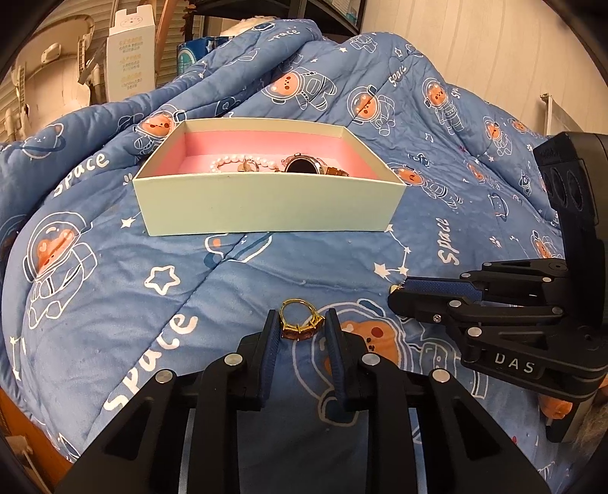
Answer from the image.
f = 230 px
- Point (382,87) — depth? [cm] Number only.
= 33
- Given point (361,263) and point (475,169), return the one closer to the camera.
= point (361,263)
- Depth ordering question: point (436,355) in front of point (448,199) relative to the camera?
= Yes.
- What depth would a depth sensor at the camera report for point (143,260)? [cm] Number only.
= 13
- I need the actual distance from point (436,355) to point (361,263), not the on-screen one. [cm] Number only.
= 8
- i need the depth for point (406,263)
[cm] Number only.
= 17
- Judging from the image, how far is point (143,260) from point (475,169)? [cm] Number only.
= 61
